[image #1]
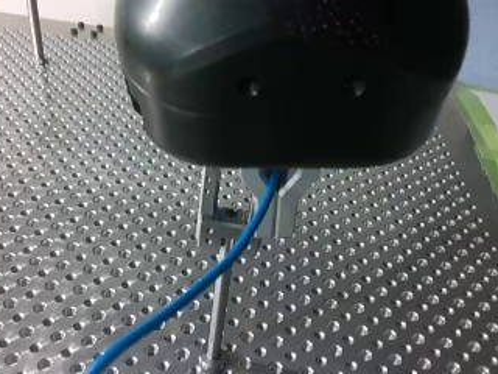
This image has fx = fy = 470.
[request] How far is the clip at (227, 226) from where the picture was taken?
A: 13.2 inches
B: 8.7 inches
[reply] B
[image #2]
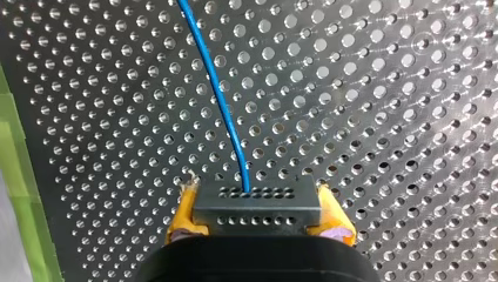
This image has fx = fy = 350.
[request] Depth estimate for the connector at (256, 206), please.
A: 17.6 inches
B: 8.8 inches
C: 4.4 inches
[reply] C
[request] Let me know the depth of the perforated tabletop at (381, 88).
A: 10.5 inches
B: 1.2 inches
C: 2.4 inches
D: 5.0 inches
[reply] A
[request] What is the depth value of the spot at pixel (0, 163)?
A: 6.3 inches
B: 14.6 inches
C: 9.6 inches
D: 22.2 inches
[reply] B
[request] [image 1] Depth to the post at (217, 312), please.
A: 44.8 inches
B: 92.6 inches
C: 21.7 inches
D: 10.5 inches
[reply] D
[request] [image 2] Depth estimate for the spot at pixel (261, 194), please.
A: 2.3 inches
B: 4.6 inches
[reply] B
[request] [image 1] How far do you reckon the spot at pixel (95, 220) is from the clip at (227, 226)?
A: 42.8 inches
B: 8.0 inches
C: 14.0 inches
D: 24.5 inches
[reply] B
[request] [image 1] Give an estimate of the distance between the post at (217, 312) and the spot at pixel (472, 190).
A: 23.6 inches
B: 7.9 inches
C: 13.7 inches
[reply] C
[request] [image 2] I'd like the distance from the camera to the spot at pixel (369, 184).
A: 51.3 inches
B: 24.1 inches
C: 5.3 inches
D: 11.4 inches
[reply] D
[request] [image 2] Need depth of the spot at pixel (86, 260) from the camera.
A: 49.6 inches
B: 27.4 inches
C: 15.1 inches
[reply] C
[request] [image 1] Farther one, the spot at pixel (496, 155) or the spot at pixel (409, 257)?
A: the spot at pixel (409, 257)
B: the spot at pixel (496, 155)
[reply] B
